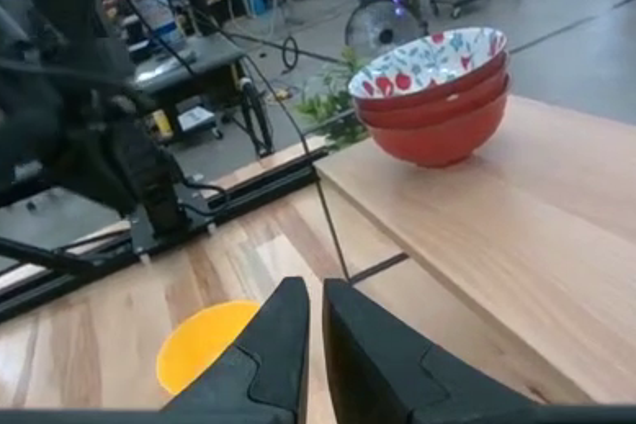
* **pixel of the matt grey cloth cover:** not in view
